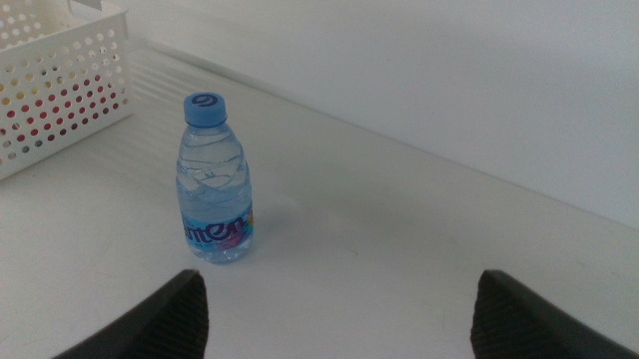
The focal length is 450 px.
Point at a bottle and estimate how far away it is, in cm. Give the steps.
Pixel: (213, 179)
Opposite edges: (176, 182), (249, 173)
Size in pixels = √((249 - 176)² + (182 - 173)²) = 74 px
Actual size ≈ 6.2 cm
Depth = focal length · actual size / size in pixels = 450 · 6.2 / 74 = 37.7 cm
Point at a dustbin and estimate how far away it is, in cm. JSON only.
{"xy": [55, 85], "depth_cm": 50.5}
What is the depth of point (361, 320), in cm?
39.6
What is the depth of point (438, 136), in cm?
59.5
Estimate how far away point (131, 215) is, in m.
0.485
